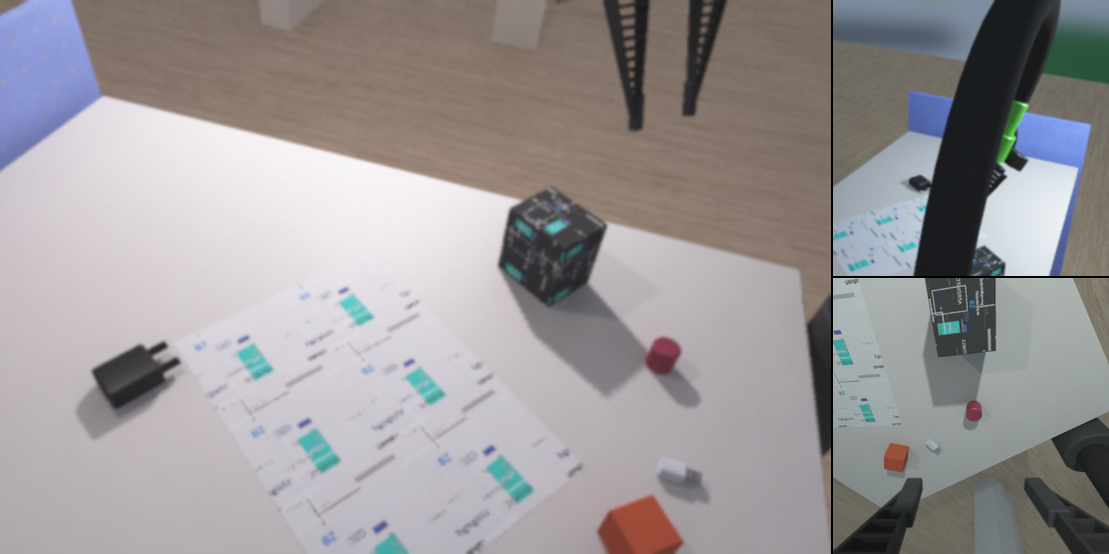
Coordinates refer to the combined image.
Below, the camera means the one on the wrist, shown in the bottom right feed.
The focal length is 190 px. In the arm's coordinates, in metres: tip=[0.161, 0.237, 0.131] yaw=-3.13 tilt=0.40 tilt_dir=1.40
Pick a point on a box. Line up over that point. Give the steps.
Box: pixel (963, 315)
Where the gripper would land: (970, 359)
Offset right in the picture ≈ -0.010 m
Offset up in the picture ≈ 0.063 m
Picture right, in the arm's axes = (cos(yaw), sin(yaw)) = (cos(-3.13), sin(-3.13)) = (-1.000, -0.012)
Picture up, in the arm's axes = (-sin(yaw), cos(yaw)) = (0.012, -1.000)
Move = offset right * picture right + offset up * picture up = -0.010 * (-1.000, -0.012) + 0.063 * (0.012, -1.000) = (0.011, -0.063) m
Target = tip + move = (0.161, 0.237) + (0.011, -0.063) = (0.172, 0.174) m
Distance to move = sqrt(0.011^2 + (-0.063)^2) = 0.064 m
Lined up before moving (within 0.02 m)? 0.064 >= 0.02, so no
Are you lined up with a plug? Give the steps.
Plug: pixel (933, 445)
Where the gripper would land: (970, 359)
Offset right in the picture ≈ -0.062 m
Offset up in the picture ≈ -0.155 m
Picture right, in the arm's axes = (cos(yaw), sin(yaw)) = (cos(-3.13), sin(-3.13)) = (-1.000, -0.012)
Picture up, in the arm's axes = (-sin(yaw), cos(yaw)) = (0.012, -1.000)
Move = offset right * picture right + offset up * picture up = -0.062 * (-1.000, -0.012) + (-0.155) * (0.012, -1.000) = (0.060, 0.156) m
Target = tip + move = (0.161, 0.237) + (0.060, 0.156) = (0.221, 0.393) m
Distance to move = sqrt(0.060^2 + 0.156^2) = 0.167 m
Lined up (within 0.02 m)? 0.167 >= 0.02, so no
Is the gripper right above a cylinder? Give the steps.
Cylinder: pixel (974, 411)
Where the gripper would land: (970, 359)
Offset right in the picture ≈ 0.007 m
Offset up in the picture ≈ -0.070 m
Picture right, in the arm's axes = (cos(yaw), sin(yaw)) = (cos(-3.13), sin(-3.13)) = (-1.000, -0.012)
Picture up, in the arm's axes = (-sin(yaw), cos(yaw)) = (0.012, -1.000)
Move = offset right * picture right + offset up * picture up = 0.007 * (-1.000, -0.012) + (-0.070) * (0.012, -1.000) = (-0.008, 0.070) m
Target = tip + move = (0.161, 0.237) + (-0.008, 0.070) = (0.153, 0.307) m
Distance to move = sqrt((-0.008)^2 + 0.070^2) = 0.070 m
Lined up (within 0.02 m)? 0.070 >= 0.02, so no
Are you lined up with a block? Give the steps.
Block: pixel (896, 457)
Where the gripper would land: (970, 359)
Offset right in the picture ≈ -0.127 m
Offset up in the picture ≈ -0.167 m
Picture right, in the arm's axes = (cos(yaw), sin(yaw)) = (cos(-3.13), sin(-3.13)) = (-1.000, -0.012)
Picture up, in the arm's axes = (-sin(yaw), cos(yaw)) = (0.012, -1.000)
Move = offset right * picture right + offset up * picture up = -0.127 * (-1.000, -0.012) + (-0.167) * (0.012, -1.000) = (0.125, 0.169) m
Target = tip + move = (0.161, 0.237) + (0.125, 0.169) = (0.286, 0.406) m
Distance to move = sqrt(0.125^2 + 0.169^2) = 0.210 m
Lined up (within 0.02 m)? 0.210 >= 0.02, so no
